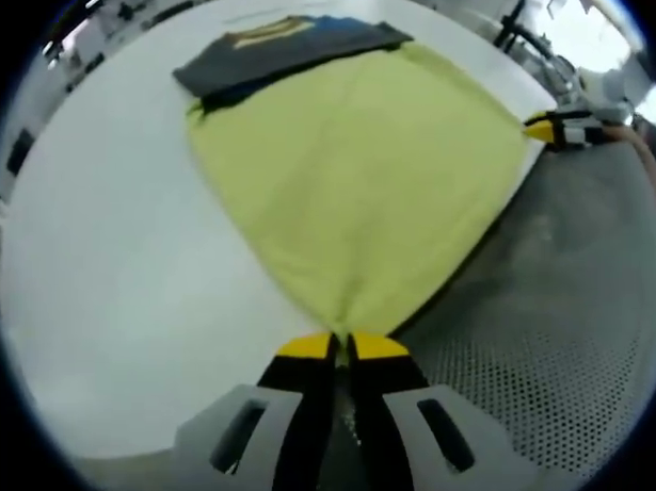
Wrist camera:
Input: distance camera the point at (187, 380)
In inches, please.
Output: 4.3
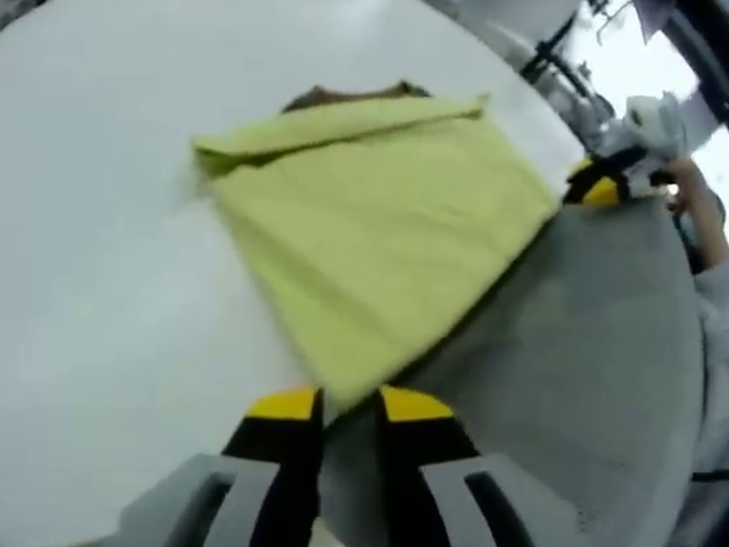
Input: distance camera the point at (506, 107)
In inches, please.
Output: 16.3
